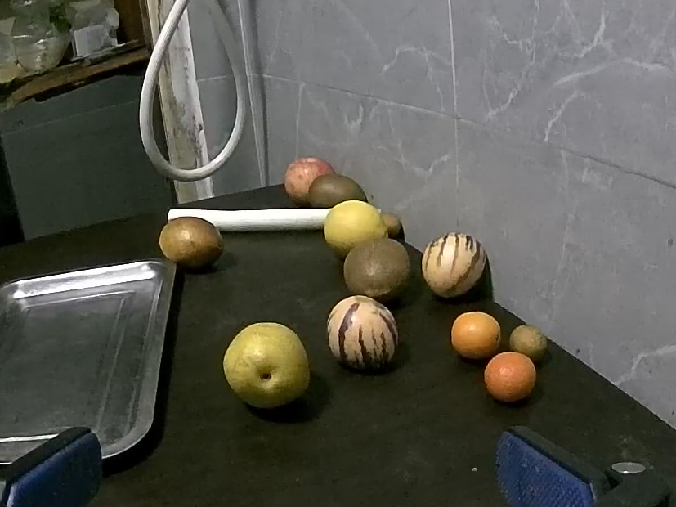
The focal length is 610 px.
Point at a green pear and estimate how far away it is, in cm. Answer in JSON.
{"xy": [266, 364], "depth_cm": 36.8}
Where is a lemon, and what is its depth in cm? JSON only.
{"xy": [354, 227], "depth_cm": 57.2}
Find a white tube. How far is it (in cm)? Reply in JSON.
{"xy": [248, 219], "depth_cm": 68.7}
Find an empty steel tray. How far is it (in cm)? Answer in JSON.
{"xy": [47, 360], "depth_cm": 48.5}
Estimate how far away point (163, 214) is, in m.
0.782
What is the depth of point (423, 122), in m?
0.544
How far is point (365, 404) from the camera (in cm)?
39.4
